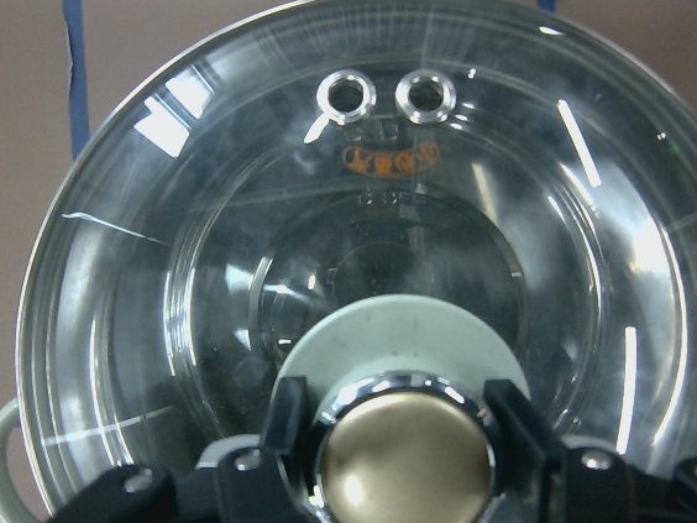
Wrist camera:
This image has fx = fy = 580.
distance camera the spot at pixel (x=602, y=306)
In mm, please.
203 mm

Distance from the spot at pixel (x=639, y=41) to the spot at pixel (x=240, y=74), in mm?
218 mm

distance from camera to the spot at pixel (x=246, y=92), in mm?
191 mm

